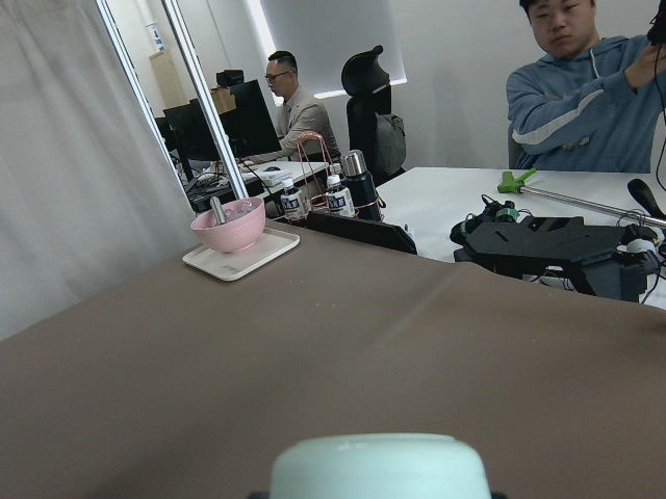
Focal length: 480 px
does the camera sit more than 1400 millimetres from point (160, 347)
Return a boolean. false
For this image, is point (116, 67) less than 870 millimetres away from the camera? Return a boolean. false
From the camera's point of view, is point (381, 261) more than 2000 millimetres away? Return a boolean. false
